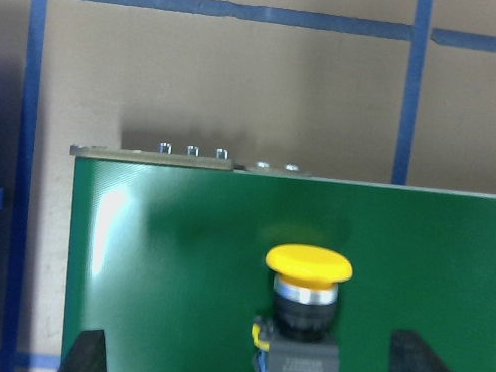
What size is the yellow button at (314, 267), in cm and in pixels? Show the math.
Actual size ≈ 4.3 cm
Endpoints: (265, 259), (351, 274)
Size in the image = √((351 − 265)² + (274 − 259)²) = 87 px
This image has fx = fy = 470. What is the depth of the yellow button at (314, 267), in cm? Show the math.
Depth = focal length × actual size / size in the image = 470 × 4.3 / 87 = 23.2 cm
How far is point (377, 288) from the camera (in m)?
0.24
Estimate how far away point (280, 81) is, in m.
0.30
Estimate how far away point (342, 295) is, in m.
0.24
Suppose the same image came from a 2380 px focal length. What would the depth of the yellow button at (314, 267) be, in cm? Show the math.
Depth = focal length × actual size / size in the image = 2380 × 4.3 / 87 = 117.6 cm
